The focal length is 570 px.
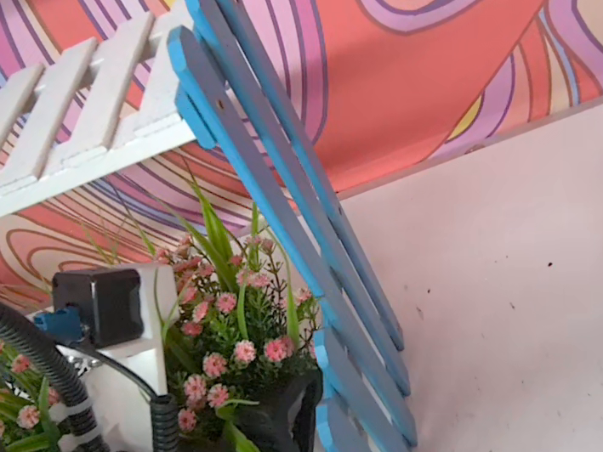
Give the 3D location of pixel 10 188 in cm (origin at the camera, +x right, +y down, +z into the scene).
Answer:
(-11.1, -1.2, 24.0)

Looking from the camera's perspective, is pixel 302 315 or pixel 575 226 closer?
pixel 302 315

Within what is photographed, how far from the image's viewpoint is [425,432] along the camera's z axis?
0.389 m

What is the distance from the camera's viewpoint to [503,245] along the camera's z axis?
0.466 meters

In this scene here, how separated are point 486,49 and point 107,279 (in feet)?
1.340

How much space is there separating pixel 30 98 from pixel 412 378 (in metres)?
0.295

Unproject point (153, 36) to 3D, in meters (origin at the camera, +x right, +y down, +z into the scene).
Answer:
(-0.066, -0.081, 0.284)

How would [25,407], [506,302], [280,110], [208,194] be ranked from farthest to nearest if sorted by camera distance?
[208,194]
[506,302]
[25,407]
[280,110]

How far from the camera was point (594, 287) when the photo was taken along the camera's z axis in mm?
402

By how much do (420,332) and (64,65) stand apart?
0.296m

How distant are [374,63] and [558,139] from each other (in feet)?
0.606

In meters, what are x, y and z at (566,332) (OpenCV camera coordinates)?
(0.193, 0.072, 0.389)

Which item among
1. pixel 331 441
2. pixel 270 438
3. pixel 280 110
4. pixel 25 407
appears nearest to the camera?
pixel 331 441

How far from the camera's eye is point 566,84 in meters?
0.547

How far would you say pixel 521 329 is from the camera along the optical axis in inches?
16.03

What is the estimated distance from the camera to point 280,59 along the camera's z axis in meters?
0.551

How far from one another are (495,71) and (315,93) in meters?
0.175

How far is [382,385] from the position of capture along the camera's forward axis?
34.4 cm

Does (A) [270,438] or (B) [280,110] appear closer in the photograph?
(A) [270,438]

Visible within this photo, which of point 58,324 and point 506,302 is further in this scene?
point 506,302

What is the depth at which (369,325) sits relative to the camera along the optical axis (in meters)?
0.359

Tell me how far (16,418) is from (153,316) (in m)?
0.126

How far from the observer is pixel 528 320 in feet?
1.345
